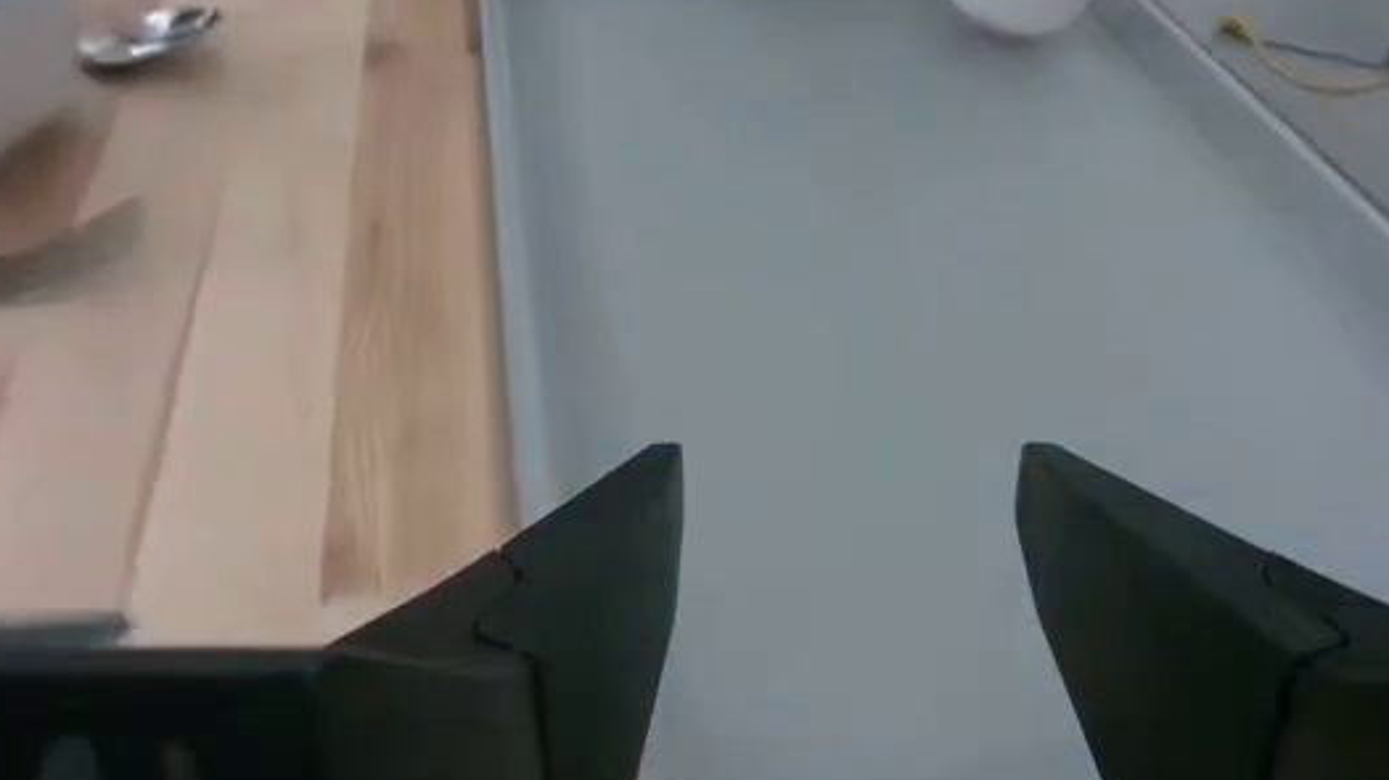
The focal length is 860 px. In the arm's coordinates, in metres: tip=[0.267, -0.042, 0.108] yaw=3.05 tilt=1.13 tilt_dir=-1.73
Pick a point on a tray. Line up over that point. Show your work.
Tray: at (927, 268)
Where the gripper would land: (732, 776)
Offset right in the picture ≈ 0.068 m
Offset up in the picture ≈ 0.184 m
Picture right, in the arm's axes = (cos(yaw), sin(yaw)) = (cos(3.05), sin(3.05)) = (-0.996, 0.091)
Picture up, in the arm's axes = (-sin(yaw), cos(yaw)) = (-0.091, -0.996)
Move = offset right × picture right + offset up × picture up = 0.068 × (-0.996, 0.091) + 0.184 × (-0.091, -0.996) = (-0.084, -0.177) m
New position = tip + move = (0.267, -0.042) + (-0.084, -0.177) = (0.183, -0.219) m
Distance to move = √((-0.084)² + (-0.177)²) = 0.196 m
Lined up already (within 0.02 m)? 0.196 ≥ 0.02, so no
